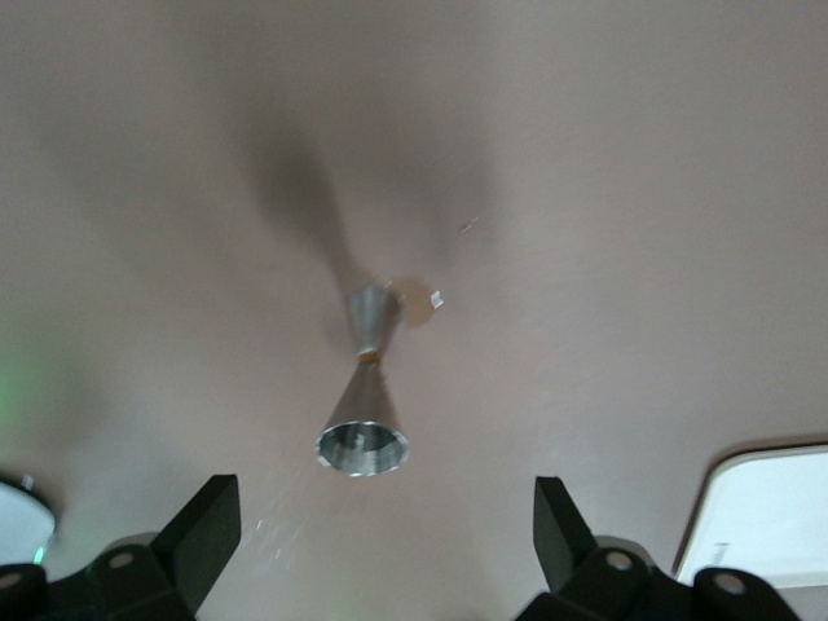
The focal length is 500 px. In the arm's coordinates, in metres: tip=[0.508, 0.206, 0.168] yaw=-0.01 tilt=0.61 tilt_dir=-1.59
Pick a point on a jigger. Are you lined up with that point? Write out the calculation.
Jigger: at (365, 408)
Going straight down, the gripper lands at: (398, 227)
Offset right in the picture: about -0.017 m
Offset up in the picture: about -0.046 m
Picture right, in the arm's axes = (cos(yaw), sin(yaw)) = (cos(-0.01), sin(-0.01)) = (1.000, -0.010)
Picture up, in the arm's axes = (-sin(yaw), cos(yaw)) = (0.010, 1.000)
Move = offset right * picture right + offset up * picture up = -0.017 * (1.000, -0.010) + (-0.046) * (0.010, 1.000) = (-0.017, -0.046) m
Goal = tip + move = (0.508, 0.206) + (-0.017, -0.046) = (0.491, 0.160) m
Length of the move = sqrt((-0.017)^2 + (-0.046)^2) = 0.049 m
Lined up (within 0.02 m)? 0.049 >= 0.02, so no
